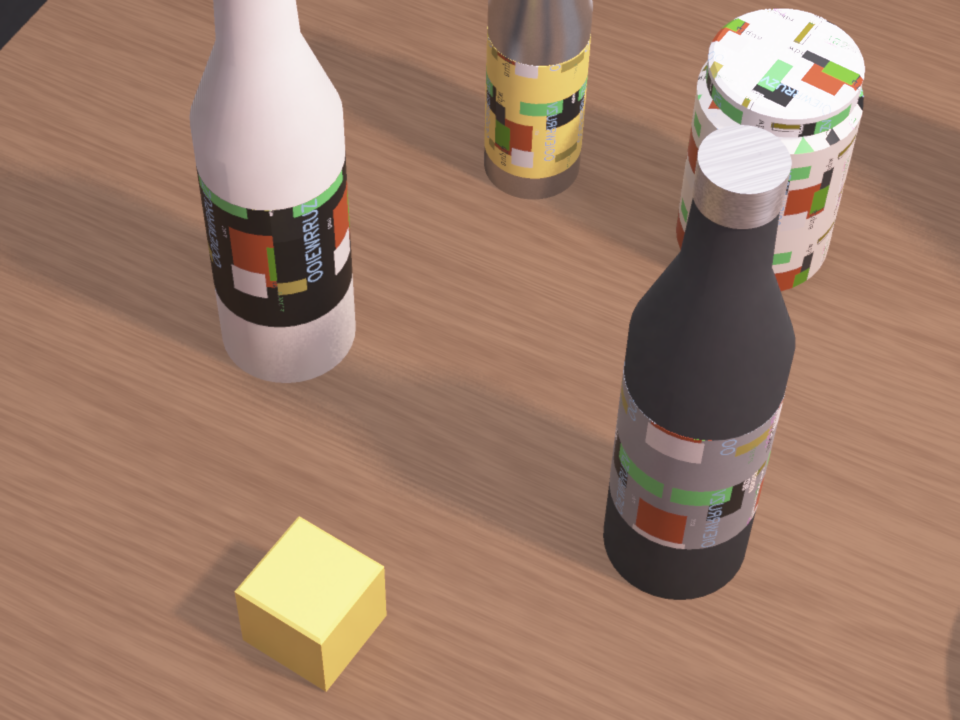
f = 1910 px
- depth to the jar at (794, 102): 0.786 m
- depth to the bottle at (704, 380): 0.665 m
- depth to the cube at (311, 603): 0.730 m
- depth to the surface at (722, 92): 0.793 m
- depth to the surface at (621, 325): 0.865 m
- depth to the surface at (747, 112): 0.788 m
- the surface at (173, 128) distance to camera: 0.934 m
